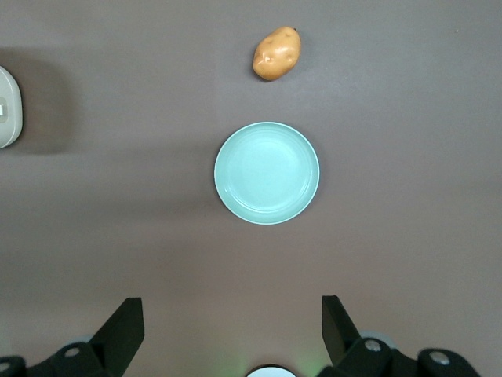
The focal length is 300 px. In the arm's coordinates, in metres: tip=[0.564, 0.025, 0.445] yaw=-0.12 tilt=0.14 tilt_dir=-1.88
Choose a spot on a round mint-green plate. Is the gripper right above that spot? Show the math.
Round mint-green plate: pixel (267, 164)
Where the gripper would land: (255, 157)
Gap right in the picture ~ 0.023 m
Gap up in the picture ~ -0.014 m
Picture right, in the arm's axes = (cos(yaw), sin(yaw)) = (cos(-0.12), sin(-0.12)) = (0.993, -0.120)
Picture up, in the arm's axes = (-sin(yaw), cos(yaw)) = (0.120, 0.993)
Move = gap right * picture right + gap up * picture up = 0.023 * (0.993, -0.120) + (-0.014) * (0.120, 0.993) = (0.021, -0.017) m
New position = tip + move = (0.564, 0.025) + (0.021, -0.017) = (0.585, 0.008) m
Distance to move = sqrt(0.021**2 + (-0.017)**2) = 0.027 m
Lined up (within 0.02 m)? 0.027 >= 0.02, so no
